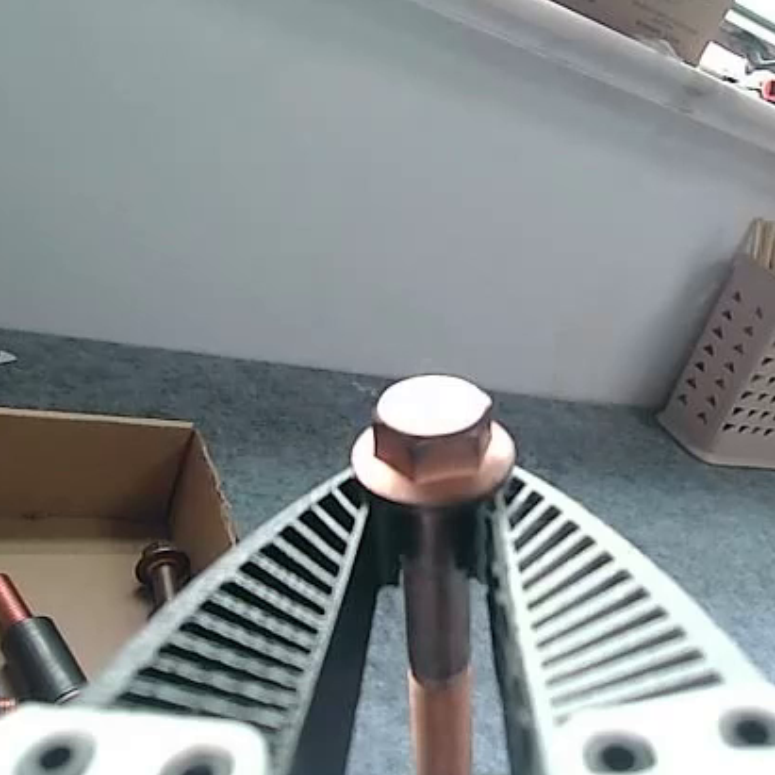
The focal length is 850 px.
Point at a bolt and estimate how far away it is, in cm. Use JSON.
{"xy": [163, 570], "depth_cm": 33.3}
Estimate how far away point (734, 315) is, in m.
0.665
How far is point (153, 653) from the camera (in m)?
0.089
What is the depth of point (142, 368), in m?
0.481
